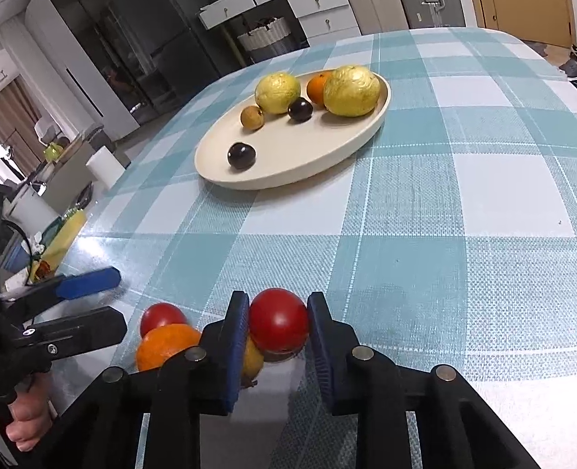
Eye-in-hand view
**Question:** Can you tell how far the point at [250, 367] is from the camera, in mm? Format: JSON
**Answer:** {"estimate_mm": 122}

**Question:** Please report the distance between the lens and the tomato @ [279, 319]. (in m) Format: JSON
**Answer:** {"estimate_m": 0.114}

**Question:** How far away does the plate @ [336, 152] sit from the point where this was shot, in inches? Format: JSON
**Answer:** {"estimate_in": 7.4}

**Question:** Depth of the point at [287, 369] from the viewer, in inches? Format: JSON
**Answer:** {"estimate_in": 5.1}

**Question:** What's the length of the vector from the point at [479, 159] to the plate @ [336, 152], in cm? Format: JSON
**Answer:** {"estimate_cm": 10.8}

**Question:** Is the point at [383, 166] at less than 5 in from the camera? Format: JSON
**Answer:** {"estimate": false}

